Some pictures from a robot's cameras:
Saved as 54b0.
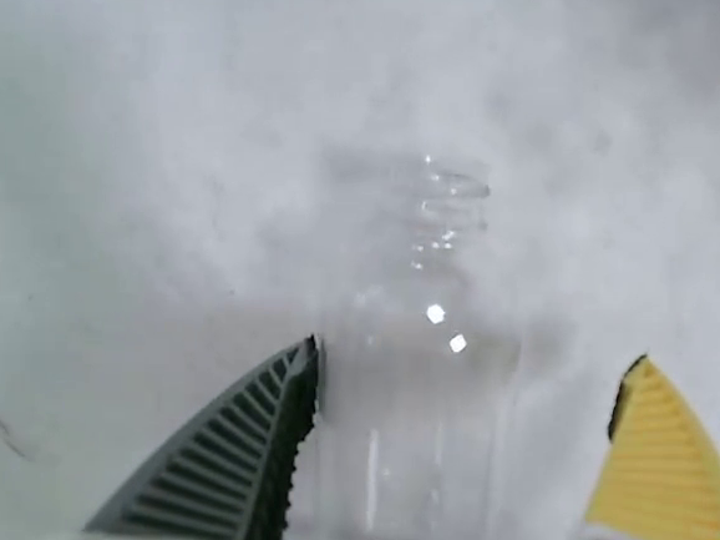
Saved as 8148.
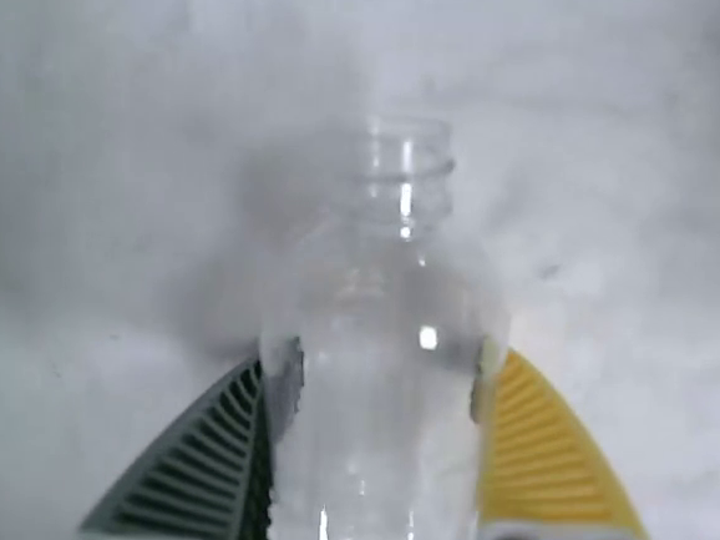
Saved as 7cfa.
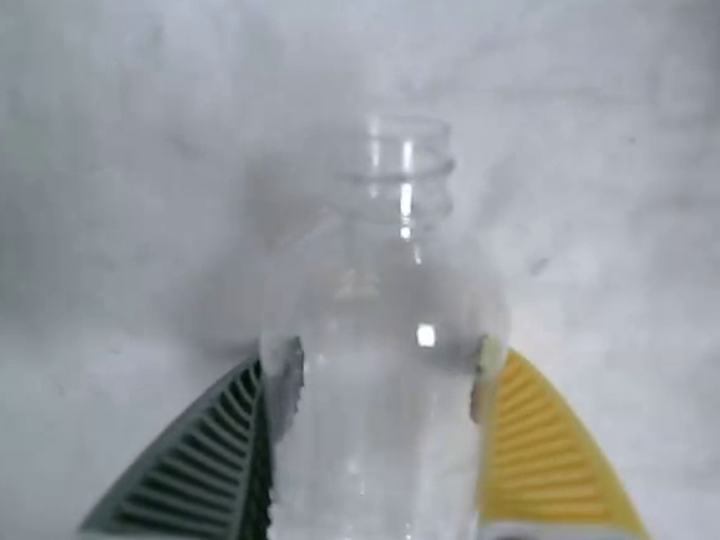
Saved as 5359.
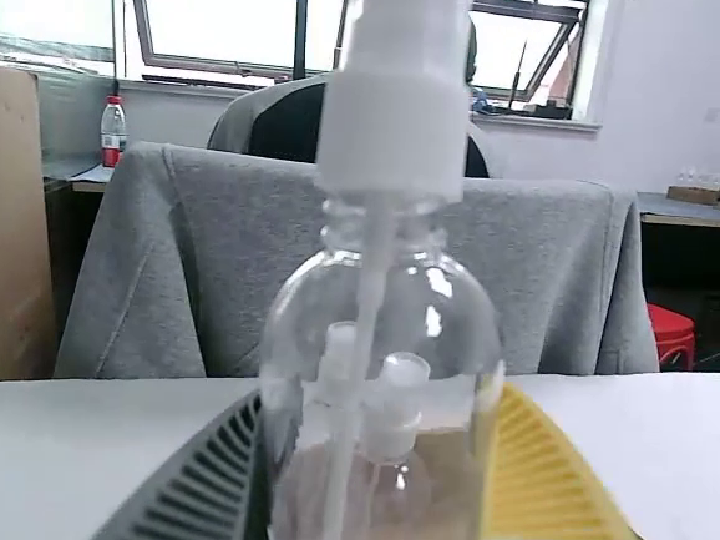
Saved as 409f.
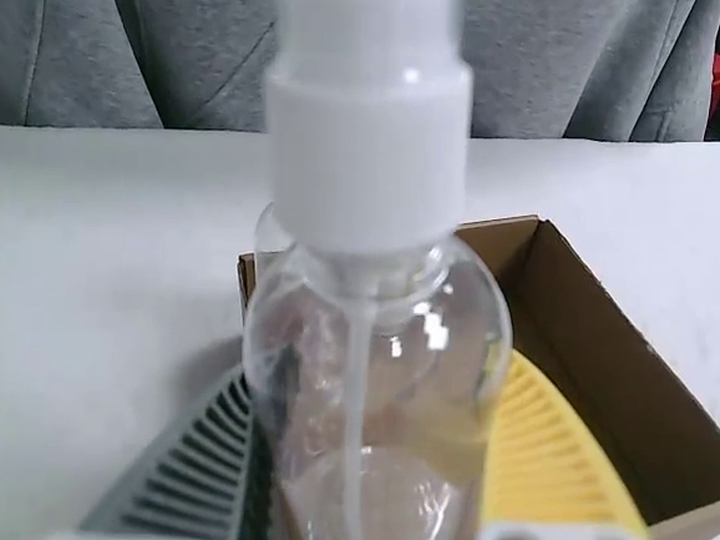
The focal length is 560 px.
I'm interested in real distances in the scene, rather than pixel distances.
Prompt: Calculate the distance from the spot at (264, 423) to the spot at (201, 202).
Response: 0.269 meters

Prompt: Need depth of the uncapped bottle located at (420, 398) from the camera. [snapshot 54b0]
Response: 0.139 meters

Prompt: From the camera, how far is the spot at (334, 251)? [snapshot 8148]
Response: 0.132 meters

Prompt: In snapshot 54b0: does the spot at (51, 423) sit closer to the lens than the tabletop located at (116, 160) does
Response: No

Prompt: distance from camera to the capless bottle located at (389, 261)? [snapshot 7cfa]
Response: 0.132 meters

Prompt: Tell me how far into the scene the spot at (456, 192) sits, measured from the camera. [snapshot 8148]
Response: 0.116 meters

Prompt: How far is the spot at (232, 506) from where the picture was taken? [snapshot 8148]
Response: 0.095 meters

